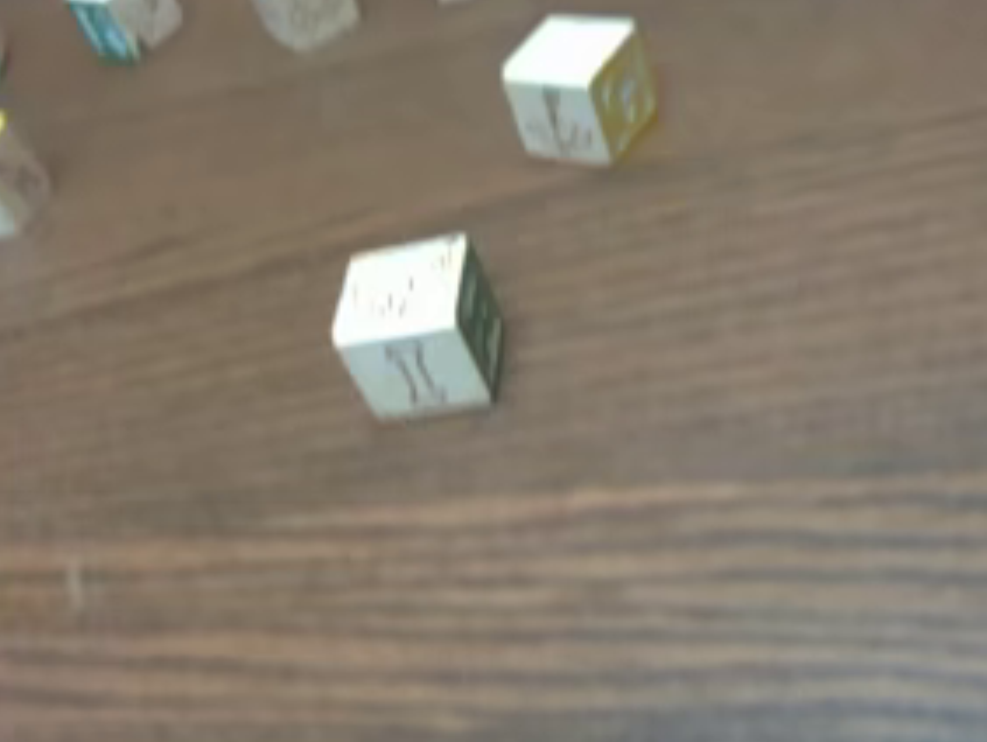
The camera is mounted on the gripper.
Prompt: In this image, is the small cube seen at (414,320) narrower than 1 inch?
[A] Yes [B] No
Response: [B]

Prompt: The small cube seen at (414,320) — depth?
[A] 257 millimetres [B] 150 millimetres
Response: [A]

